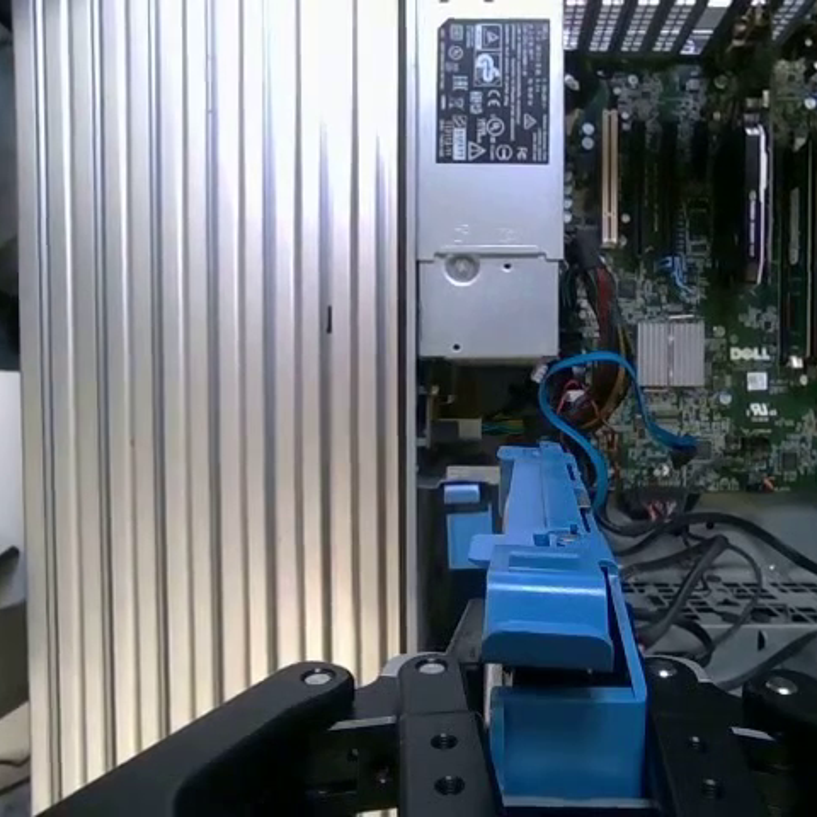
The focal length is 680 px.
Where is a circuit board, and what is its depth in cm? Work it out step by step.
Pixel: (782, 421)
Edges: (796, 62), (796, 487)
Span in the image = 487 - 62 = 425 px
True span ~ 27.9 cm
Depth = focal length * true span / span in the image = 680 * 27.9 / 425 = 44.6 cm
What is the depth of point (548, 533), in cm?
14.6
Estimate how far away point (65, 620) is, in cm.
46.5
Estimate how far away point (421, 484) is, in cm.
32.4
